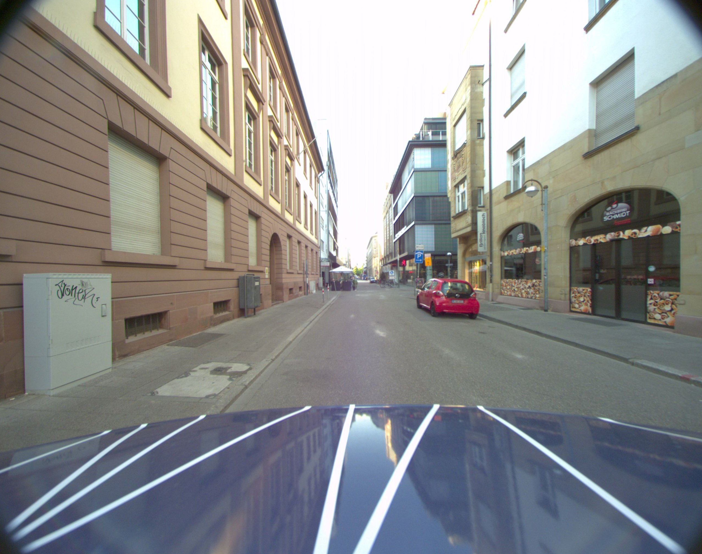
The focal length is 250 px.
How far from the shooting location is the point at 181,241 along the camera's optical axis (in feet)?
19.4

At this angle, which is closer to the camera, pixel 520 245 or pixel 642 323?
pixel 642 323

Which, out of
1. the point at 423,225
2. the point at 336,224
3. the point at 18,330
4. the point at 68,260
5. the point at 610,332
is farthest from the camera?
the point at 336,224

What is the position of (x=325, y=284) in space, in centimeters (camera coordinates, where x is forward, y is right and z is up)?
(3383, -349, -102)

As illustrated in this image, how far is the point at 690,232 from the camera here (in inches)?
209

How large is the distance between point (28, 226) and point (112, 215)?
1.41 meters

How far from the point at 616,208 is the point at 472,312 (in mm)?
5715

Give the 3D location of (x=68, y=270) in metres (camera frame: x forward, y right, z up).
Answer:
(3.60, -4.05, 0.10)

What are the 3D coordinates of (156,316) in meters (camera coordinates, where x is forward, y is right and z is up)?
(5.07, -3.96, -0.81)

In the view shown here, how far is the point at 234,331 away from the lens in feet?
23.7

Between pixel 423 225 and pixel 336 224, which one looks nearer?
pixel 423 225

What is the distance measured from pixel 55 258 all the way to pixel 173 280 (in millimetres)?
2201

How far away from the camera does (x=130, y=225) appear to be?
4866mm

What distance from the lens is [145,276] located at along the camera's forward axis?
4921mm

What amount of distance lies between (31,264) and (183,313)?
113 inches

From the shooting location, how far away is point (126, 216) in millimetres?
4784

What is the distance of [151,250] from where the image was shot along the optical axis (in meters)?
5.33

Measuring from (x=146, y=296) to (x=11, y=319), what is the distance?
193cm

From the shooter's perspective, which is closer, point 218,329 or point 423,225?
point 218,329

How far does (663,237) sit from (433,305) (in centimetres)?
584

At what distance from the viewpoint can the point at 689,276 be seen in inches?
210

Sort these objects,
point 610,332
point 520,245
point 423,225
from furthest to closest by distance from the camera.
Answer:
point 423,225 → point 520,245 → point 610,332

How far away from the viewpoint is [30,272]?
3.18m
